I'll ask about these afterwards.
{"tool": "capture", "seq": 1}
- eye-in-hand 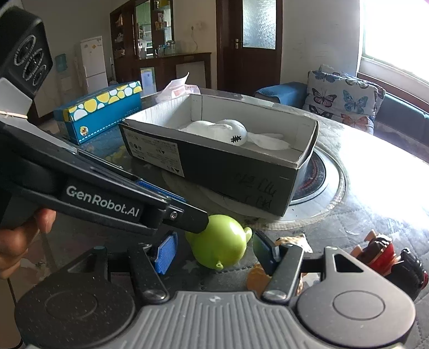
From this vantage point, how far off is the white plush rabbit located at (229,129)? 32 centimeters.
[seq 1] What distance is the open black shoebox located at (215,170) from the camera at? 25 centimeters.
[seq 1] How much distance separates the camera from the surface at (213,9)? 193 centimeters.
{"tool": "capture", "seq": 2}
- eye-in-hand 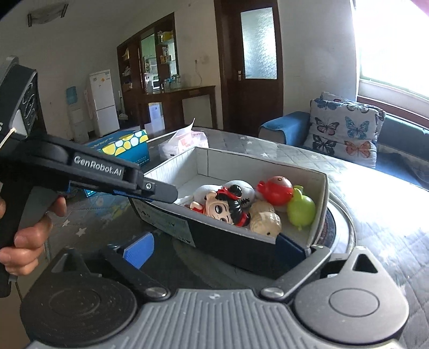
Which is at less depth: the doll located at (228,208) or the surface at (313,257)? The surface at (313,257).
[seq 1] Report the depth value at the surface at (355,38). 120 centimeters.
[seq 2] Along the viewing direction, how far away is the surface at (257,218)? 27 centimeters.
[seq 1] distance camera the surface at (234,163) 23 centimeters.
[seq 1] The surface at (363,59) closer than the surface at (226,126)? No.
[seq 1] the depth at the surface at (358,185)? 28 centimeters.
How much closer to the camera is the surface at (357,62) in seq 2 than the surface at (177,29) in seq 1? 118 centimeters.
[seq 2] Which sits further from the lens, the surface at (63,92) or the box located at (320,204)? The surface at (63,92).
